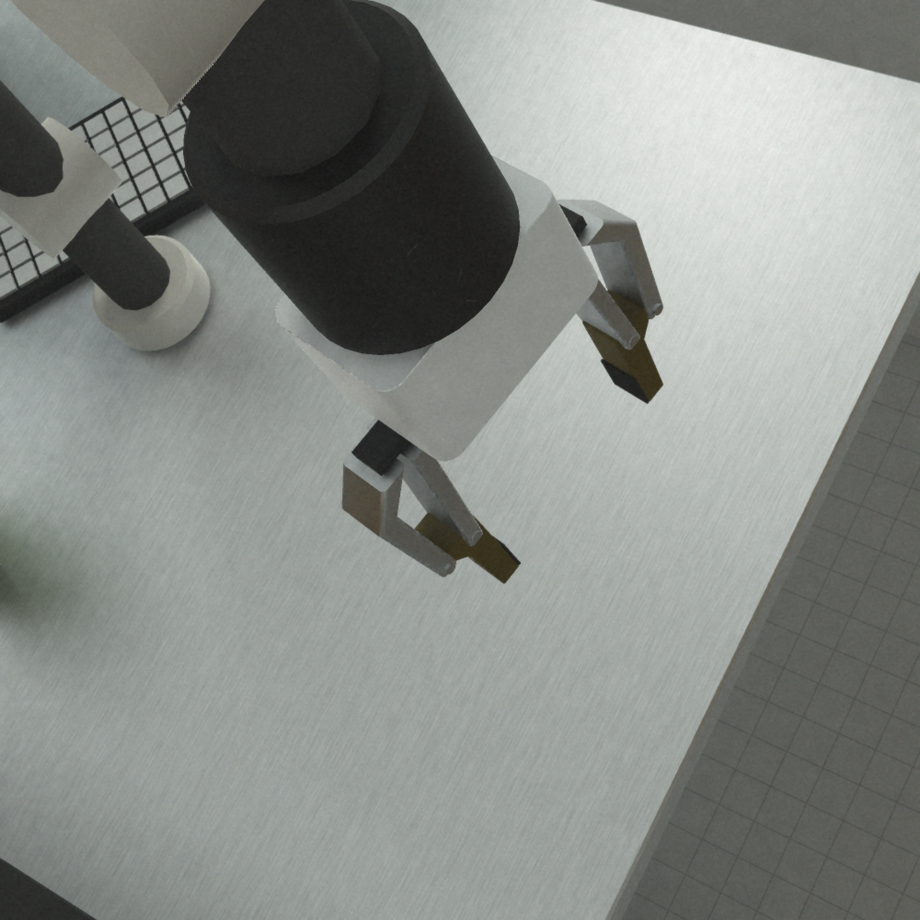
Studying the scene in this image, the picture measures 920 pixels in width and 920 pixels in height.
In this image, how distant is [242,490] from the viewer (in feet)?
3.510

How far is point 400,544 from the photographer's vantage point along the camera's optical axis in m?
0.524

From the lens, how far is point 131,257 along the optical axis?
3.504 ft

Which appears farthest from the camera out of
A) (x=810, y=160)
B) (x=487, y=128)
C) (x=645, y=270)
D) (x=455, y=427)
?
(x=487, y=128)

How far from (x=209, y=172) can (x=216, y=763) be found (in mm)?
653

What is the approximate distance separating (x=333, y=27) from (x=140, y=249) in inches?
28.62

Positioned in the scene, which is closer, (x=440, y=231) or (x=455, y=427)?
(x=440, y=231)

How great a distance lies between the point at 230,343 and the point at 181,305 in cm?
4.4

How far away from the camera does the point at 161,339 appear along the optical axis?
3.675 ft

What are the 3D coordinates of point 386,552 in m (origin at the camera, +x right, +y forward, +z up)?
(-0.048, 1.019, -0.061)

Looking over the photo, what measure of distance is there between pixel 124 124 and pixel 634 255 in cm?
76.8

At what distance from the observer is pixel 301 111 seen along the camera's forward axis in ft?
1.244

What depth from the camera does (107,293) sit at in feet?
3.621

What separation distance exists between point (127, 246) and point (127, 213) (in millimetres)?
123

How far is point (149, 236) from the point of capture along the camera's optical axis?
1137 mm

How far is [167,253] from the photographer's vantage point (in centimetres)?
112.5

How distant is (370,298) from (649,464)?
22.99 inches

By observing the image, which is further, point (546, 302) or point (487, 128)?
point (487, 128)

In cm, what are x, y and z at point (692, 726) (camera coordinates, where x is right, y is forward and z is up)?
(13.7, 91.7, -15.7)

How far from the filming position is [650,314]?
0.567 m

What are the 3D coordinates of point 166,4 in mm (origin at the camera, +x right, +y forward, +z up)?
(-62, 326, 96)

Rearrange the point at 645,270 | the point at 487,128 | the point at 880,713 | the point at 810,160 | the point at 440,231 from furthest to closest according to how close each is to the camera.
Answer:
the point at 880,713 > the point at 487,128 > the point at 810,160 > the point at 645,270 > the point at 440,231

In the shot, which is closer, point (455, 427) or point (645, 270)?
point (455, 427)
